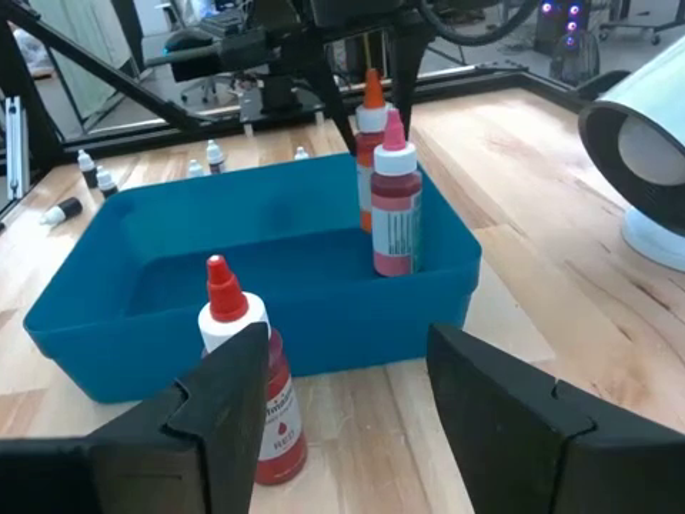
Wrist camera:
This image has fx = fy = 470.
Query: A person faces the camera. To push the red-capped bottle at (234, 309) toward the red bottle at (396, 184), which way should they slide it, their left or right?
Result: Left
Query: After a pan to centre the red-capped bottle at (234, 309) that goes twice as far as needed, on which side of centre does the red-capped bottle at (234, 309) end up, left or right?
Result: Right
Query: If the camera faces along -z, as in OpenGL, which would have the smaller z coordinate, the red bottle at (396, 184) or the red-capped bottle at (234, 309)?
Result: The red bottle
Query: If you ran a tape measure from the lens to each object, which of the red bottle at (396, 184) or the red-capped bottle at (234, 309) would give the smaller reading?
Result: The red-capped bottle
